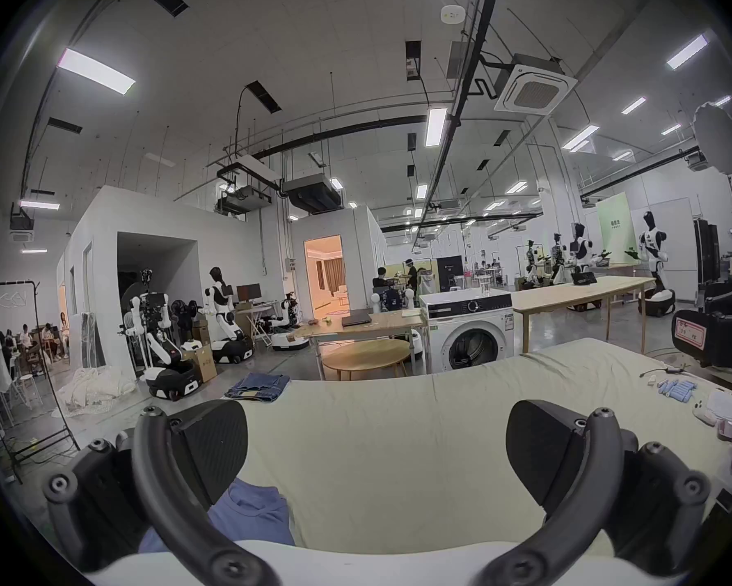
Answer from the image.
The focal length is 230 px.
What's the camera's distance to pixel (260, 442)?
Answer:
roughly 61.2 cm
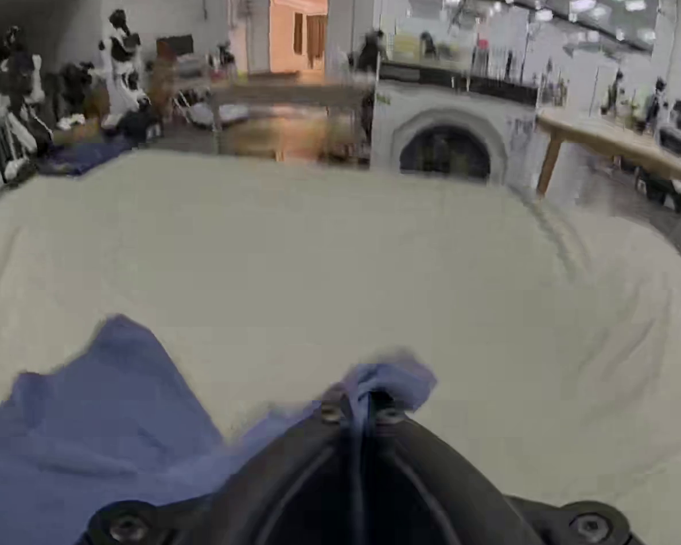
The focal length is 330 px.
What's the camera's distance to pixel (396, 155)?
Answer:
roughly 117.7 cm
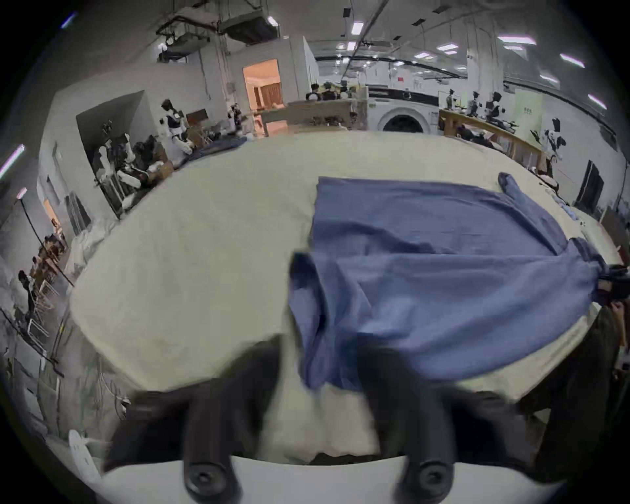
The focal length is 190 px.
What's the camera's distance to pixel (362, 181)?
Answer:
roughly 31.3 cm
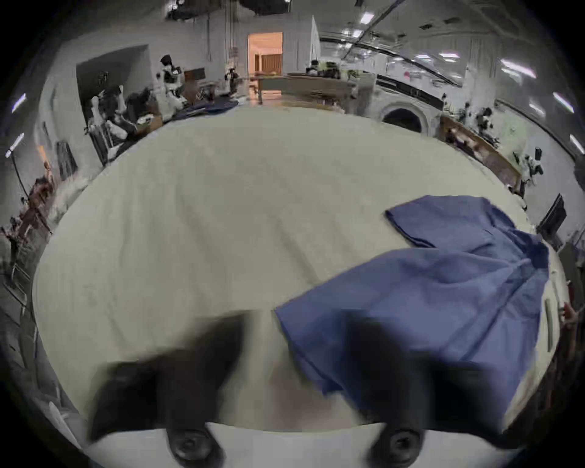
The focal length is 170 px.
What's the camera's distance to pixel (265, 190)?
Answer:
roughly 19.5 cm
